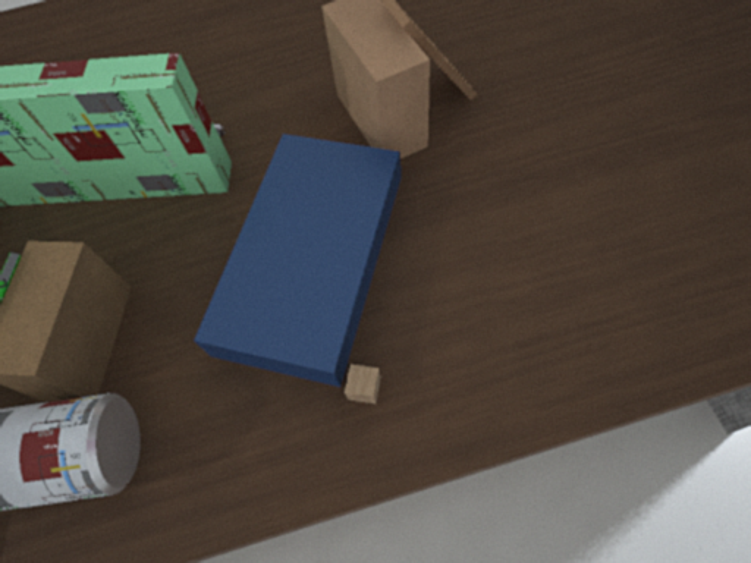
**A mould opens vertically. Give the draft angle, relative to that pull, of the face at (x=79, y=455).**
68°

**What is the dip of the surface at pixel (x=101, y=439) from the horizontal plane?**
88°

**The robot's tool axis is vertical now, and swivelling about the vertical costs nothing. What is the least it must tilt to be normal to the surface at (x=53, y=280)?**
0°

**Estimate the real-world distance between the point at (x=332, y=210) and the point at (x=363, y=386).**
6.4 inches

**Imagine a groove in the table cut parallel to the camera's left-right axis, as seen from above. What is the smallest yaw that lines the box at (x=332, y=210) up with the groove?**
76°

